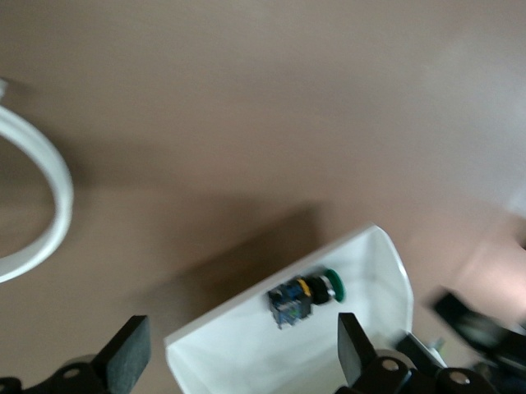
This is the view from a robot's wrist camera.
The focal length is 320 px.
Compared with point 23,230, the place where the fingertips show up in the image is lower.
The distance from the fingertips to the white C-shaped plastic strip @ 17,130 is 21 cm.
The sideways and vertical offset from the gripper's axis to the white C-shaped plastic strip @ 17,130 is 17 cm to the left and 11 cm up.
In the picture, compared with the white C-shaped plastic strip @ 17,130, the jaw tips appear lower.
